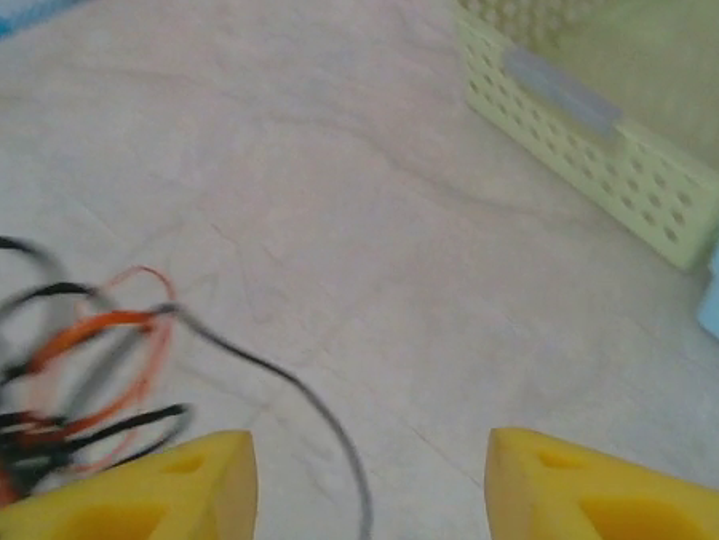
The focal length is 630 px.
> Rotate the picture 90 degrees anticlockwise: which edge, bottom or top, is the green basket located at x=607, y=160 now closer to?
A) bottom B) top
B)
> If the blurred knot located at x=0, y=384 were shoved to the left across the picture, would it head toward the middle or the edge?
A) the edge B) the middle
A)
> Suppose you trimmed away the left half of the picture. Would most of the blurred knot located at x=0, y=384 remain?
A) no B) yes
A)
